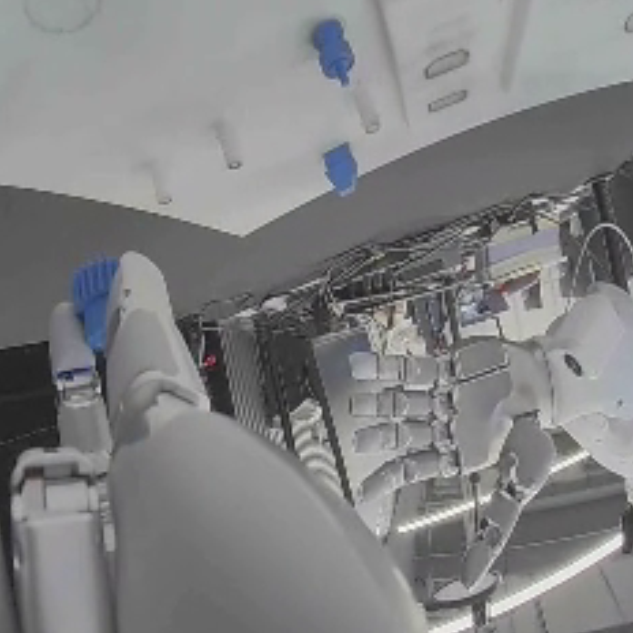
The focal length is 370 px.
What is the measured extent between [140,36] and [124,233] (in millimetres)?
156

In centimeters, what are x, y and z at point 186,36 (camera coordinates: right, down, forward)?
(-4.2, -8.4, 11.8)

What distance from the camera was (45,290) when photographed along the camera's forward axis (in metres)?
0.259

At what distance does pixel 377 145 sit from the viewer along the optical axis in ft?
0.872

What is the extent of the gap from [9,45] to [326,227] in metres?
0.369

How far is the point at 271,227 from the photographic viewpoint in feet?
1.195

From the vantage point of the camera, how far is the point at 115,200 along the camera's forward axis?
19.3 cm

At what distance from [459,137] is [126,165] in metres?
0.257

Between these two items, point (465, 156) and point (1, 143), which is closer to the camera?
point (1, 143)

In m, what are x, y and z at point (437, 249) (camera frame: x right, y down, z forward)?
(0.229, -0.104, 0.694)

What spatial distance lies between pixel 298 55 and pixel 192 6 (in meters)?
0.056

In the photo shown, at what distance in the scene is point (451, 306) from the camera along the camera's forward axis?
3.864ft

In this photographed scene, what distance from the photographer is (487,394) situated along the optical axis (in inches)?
12.09

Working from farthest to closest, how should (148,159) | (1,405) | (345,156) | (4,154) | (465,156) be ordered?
1. (1,405)
2. (465,156)
3. (345,156)
4. (148,159)
5. (4,154)

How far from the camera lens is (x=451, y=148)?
1.037 feet

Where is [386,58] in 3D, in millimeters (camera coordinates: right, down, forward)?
(38, -102, 173)

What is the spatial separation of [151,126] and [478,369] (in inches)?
11.30

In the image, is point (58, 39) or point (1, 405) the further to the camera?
point (1, 405)

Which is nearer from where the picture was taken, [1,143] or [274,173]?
[1,143]

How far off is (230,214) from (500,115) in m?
0.220

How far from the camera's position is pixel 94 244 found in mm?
231

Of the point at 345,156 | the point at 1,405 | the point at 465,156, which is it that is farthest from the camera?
the point at 1,405

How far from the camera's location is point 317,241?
48.7cm
